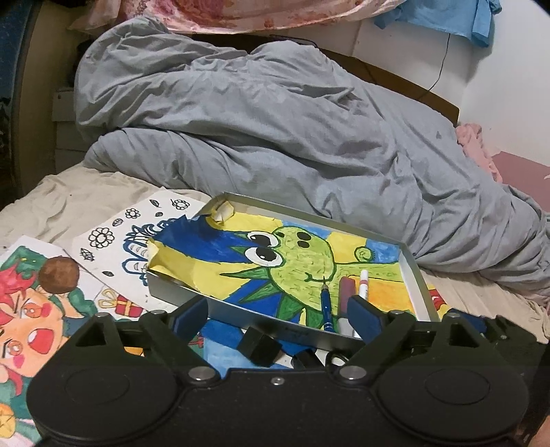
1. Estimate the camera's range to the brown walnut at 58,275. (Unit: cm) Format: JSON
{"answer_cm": 22.5}
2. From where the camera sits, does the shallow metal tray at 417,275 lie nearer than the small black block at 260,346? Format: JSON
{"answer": false}
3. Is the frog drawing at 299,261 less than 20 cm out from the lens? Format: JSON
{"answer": false}
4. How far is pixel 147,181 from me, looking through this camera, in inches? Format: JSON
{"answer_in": 19.6}
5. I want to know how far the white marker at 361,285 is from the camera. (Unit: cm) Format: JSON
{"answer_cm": 34.1}
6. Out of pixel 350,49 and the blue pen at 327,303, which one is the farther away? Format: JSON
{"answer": "pixel 350,49"}
